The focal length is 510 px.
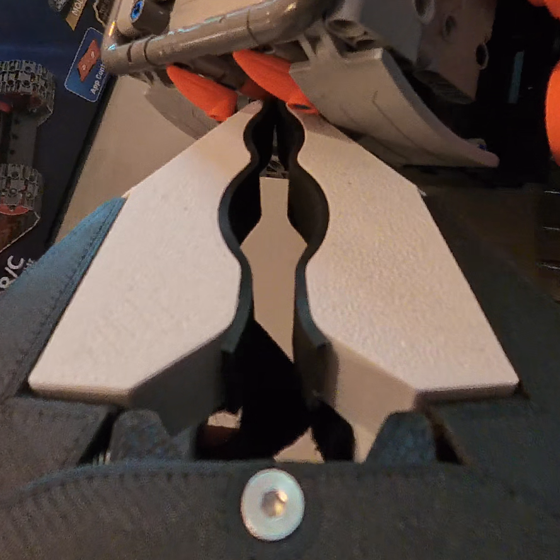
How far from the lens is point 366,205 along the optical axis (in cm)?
9.2

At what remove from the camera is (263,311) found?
0.23m

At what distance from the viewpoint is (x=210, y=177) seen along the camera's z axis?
0.10 m

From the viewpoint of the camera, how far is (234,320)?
7.6cm

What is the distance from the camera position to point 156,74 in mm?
129
